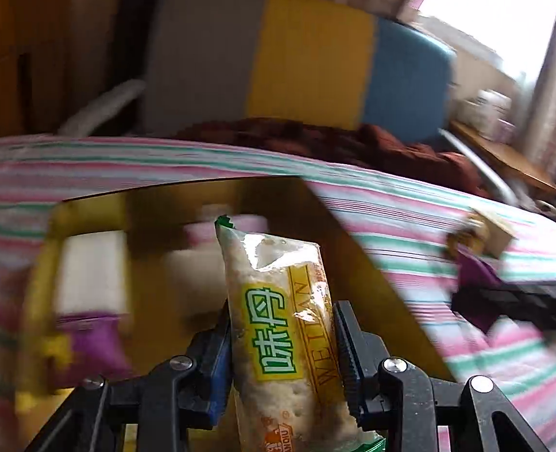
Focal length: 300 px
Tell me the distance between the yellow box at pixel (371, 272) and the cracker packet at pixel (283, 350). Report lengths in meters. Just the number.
0.176

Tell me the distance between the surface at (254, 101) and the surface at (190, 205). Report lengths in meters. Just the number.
0.722

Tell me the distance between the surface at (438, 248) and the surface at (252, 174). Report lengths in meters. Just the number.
0.287

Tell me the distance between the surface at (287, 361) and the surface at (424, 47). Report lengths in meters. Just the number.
1.189

